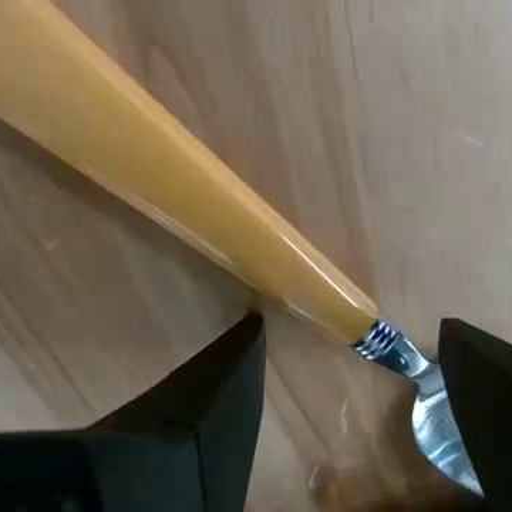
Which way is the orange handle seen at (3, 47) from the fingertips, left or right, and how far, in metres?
Left: 0.056 m
